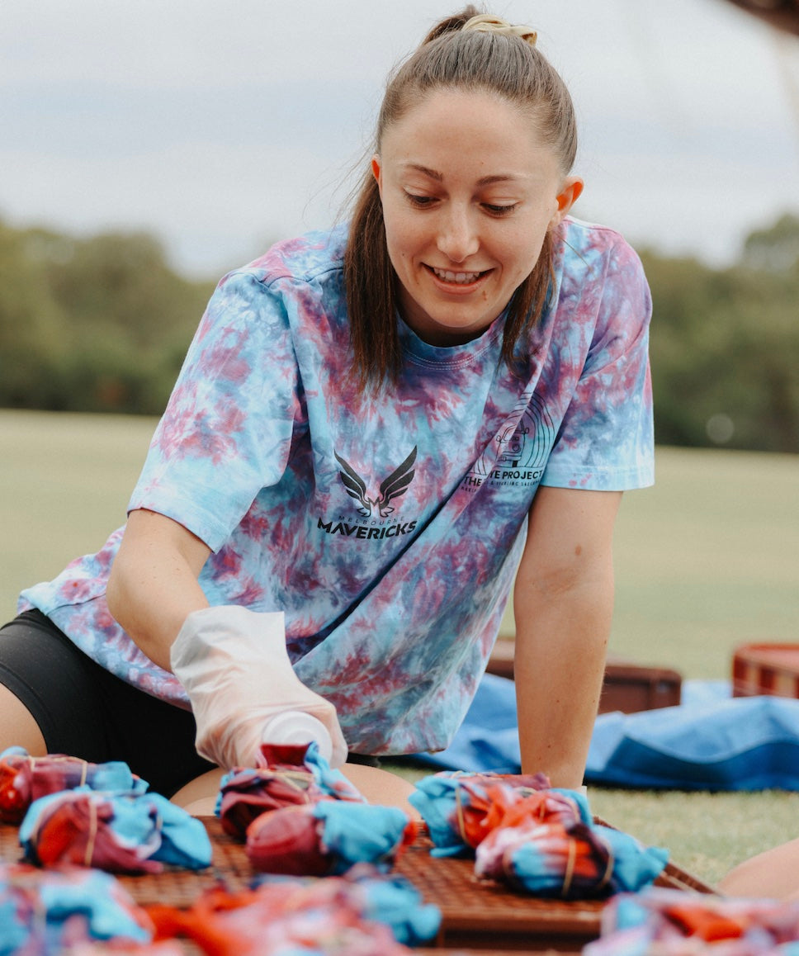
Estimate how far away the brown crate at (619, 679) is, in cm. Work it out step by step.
Edge pixels: (488, 663), (681, 699)
Physical size ≈ 26.9 cm
Apparent size = √((681 - 488)² + (699 - 663)²) = 196 px
Focal length ≈ 2120 px
Depth = focal length × physical size / apparent size = 2120 × 26.9 / 196 = 291.0 cm
